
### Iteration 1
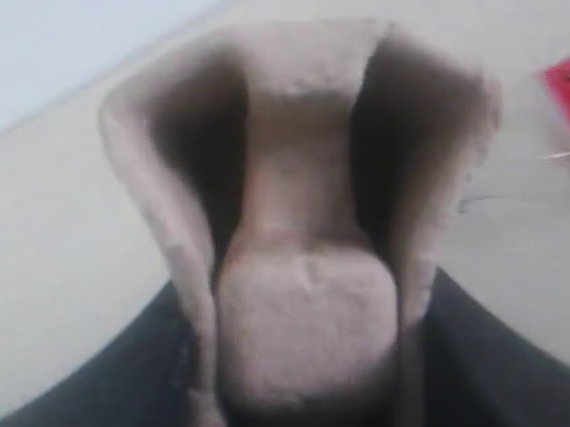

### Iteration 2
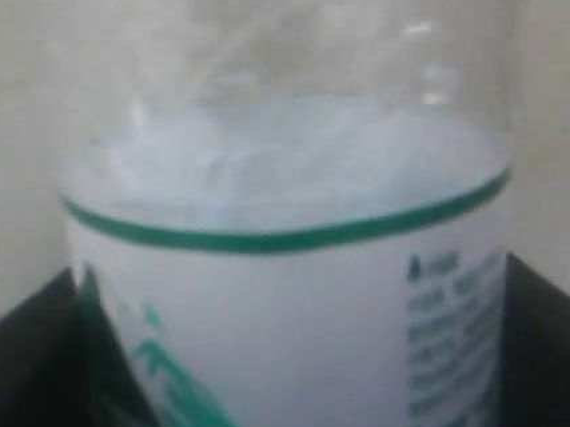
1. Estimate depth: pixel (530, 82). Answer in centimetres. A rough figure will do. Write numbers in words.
Thirteen centimetres.
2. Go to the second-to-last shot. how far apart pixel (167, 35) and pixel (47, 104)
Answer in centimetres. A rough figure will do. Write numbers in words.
Thirteen centimetres.
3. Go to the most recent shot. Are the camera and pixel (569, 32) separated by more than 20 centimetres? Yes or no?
No.
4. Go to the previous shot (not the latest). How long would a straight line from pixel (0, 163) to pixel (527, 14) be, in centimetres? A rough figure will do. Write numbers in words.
Forty-three centimetres.
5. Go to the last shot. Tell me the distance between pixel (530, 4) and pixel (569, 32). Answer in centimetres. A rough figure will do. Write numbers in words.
One centimetre.
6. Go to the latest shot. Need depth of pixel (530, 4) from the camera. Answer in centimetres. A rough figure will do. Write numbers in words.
Thirteen centimetres.
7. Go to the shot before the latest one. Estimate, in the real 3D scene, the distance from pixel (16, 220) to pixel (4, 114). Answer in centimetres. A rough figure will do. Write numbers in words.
Ten centimetres.
